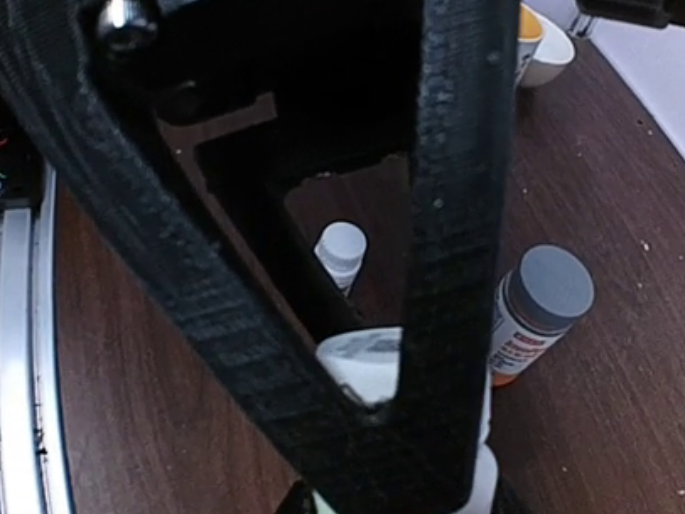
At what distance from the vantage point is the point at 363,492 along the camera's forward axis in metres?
0.06

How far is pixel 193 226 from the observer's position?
5.9 cm

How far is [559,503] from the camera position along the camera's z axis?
13.90 inches

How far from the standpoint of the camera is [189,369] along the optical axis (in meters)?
0.36

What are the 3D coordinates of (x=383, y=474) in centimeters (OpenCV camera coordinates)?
(0.4, 2.5, 6.3)

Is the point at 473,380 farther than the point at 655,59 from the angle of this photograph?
No

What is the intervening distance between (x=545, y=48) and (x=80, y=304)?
525 mm

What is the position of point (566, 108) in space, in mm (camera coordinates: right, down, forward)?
(265, -174, 628)

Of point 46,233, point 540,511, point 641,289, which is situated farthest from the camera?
point 641,289

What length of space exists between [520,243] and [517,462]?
0.20 metres

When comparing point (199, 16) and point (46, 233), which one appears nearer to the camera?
point (199, 16)

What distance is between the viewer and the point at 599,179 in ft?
1.84

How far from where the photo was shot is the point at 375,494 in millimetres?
64

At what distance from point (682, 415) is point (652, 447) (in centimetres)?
5.1

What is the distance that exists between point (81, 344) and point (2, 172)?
15.7 centimetres

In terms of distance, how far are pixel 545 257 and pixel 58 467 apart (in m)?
0.32

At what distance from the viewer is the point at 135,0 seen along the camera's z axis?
0.171ft

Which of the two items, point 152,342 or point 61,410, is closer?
point 61,410

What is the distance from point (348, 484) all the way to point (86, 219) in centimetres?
38.7

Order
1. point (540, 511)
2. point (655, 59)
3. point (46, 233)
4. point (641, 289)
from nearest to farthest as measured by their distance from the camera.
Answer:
point (540, 511) → point (46, 233) → point (641, 289) → point (655, 59)

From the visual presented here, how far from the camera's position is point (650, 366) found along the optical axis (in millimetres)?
436

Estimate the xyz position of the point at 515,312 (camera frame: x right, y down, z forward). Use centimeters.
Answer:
(10.2, 3.4, 32.8)

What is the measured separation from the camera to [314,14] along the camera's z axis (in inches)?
2.33
